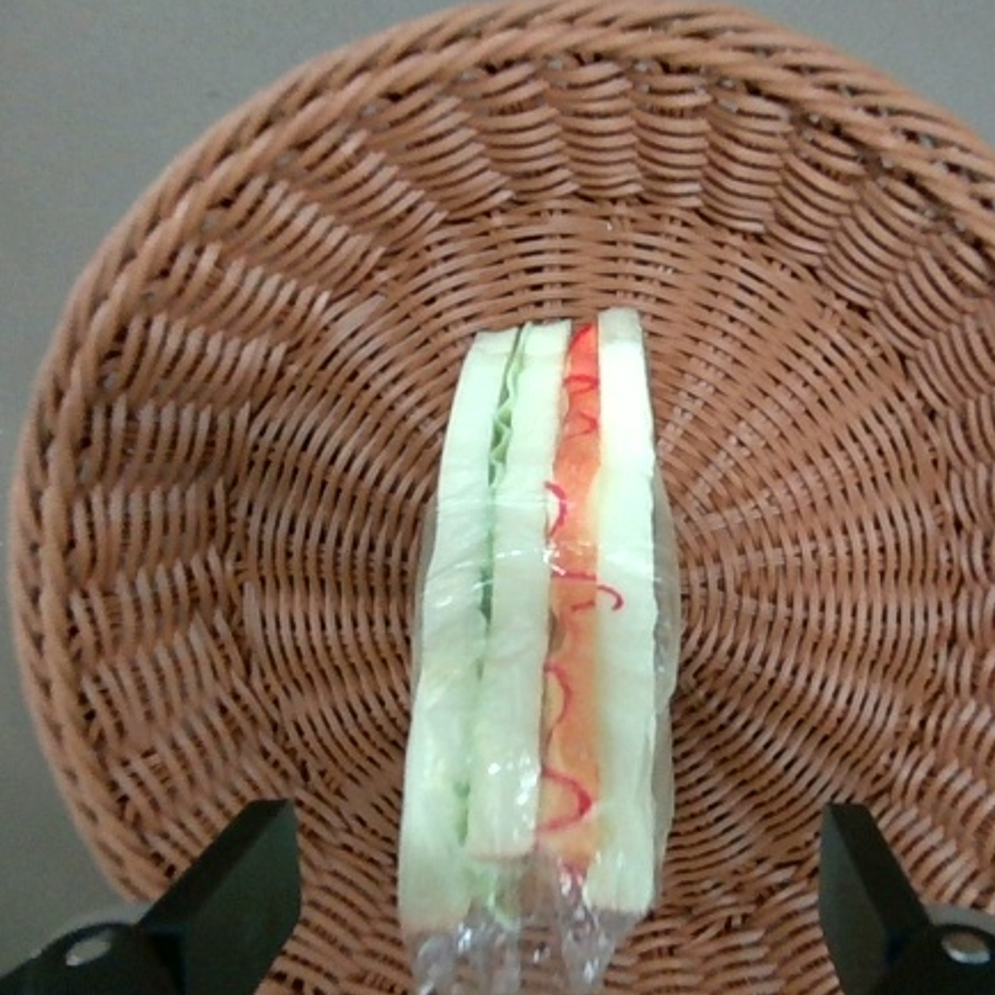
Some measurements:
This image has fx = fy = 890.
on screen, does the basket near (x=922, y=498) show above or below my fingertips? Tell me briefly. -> The basket near (x=922, y=498) appears above the fingertips in the picture.
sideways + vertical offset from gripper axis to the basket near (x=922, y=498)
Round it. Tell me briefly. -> Go 10cm to the right and 5cm up.
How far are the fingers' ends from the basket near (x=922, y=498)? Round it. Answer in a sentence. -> The basket near (x=922, y=498) is located 15cm from the end effector's fingertips.
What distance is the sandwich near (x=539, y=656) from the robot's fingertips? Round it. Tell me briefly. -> Measured from the fingertips, the sandwich near (x=539, y=656) is 3cm away.
